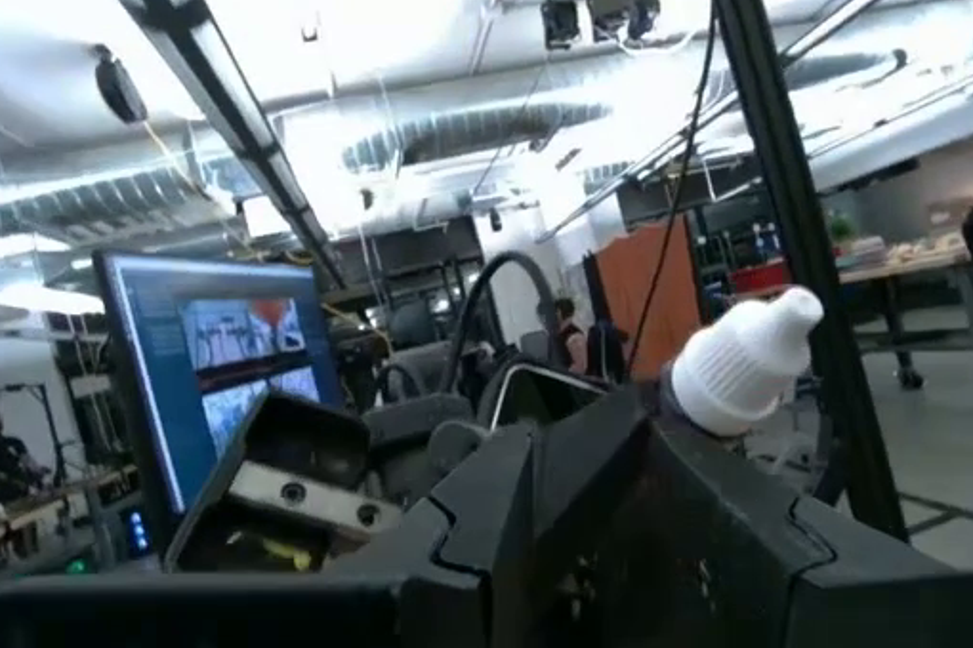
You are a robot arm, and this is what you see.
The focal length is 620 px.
- In the tool frame, what's the up-or-down component of the offset to the white cap from the tool axis? I need it in cm.
= up by 1.8
- Is the white cap positioned to the left or right of the gripper in this frame?
= right
